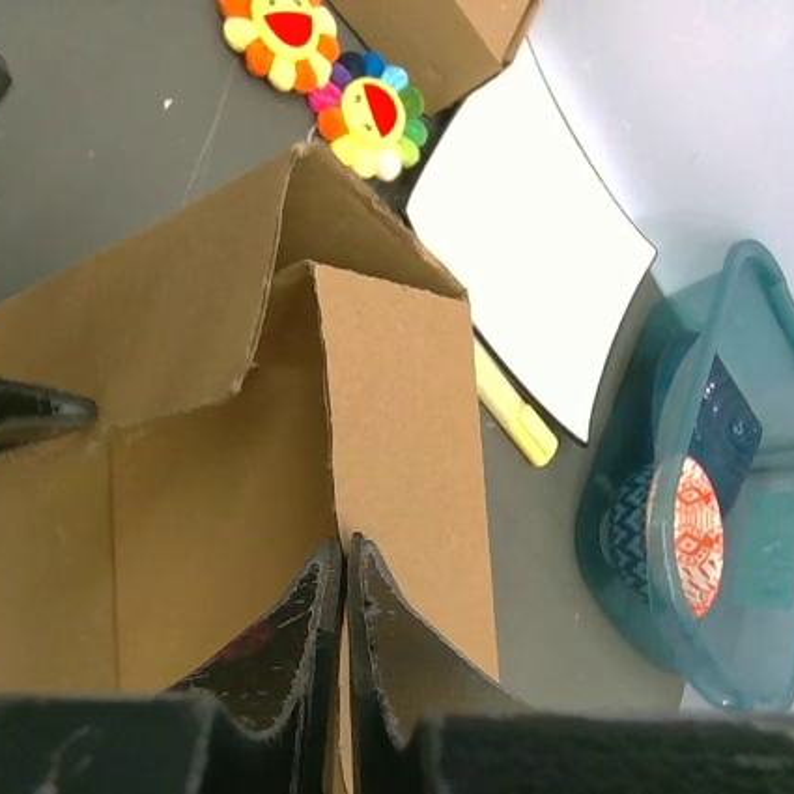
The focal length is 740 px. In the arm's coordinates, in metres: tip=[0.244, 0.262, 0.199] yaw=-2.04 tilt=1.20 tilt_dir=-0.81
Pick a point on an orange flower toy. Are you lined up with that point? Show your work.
Orange flower toy: at (286, 42)
Where the gripper would land if lowered vertically: (44, 575)
Error right in the image ≈ 0.085 m
Error up in the image ≈ 0.270 m
Image right, in the arm's axes = (cos(yaw), sin(yaw)) = (cos(-2.04), sin(-2.04)) = (-0.452, -0.892)
Image up, in the arm's axes = (-sin(yaw), cos(yaw)) = (0.892, -0.452)
Move = error right × image right + error up × image up = 0.085 × (-0.452, -0.892) + 0.270 × (0.892, -0.452) = (0.202, -0.198) m
Goal = tip + move = (0.244, 0.262) + (0.202, -0.198) = (0.446, 0.064) m
Length of the move = √(0.202² + (-0.198)²) = 0.283 m
Lined up (within 0.02 m)? 0.283 ≥ 0.02, so no
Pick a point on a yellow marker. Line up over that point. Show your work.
Yellow marker: at (507, 406)
Where the gripper would land if lowered vertically: (44, 575)
Error right in the image ≈ 0.274 m
Error up in the image ≈ 0.116 m
Image right, in the arm's axes = (cos(yaw), sin(yaw)) = (cos(-2.04), sin(-2.04)) = (-0.452, -0.892)
Image up, in the arm's axes = (-sin(yaw), cos(yaw)) = (0.892, -0.452)
Move = error right × image right + error up × image up = 0.274 × (-0.452, -0.892) + 0.116 × (0.892, -0.452) = (-0.020, -0.297) m
Goal = tip + move = (0.244, 0.262) + (-0.020, -0.297) = (0.224, -0.035) m
Length of the move = √((-0.020)² + (-0.297)²) = 0.298 m
Lined up to begin with (within 0.02 m)? 0.298 ≥ 0.02, so no
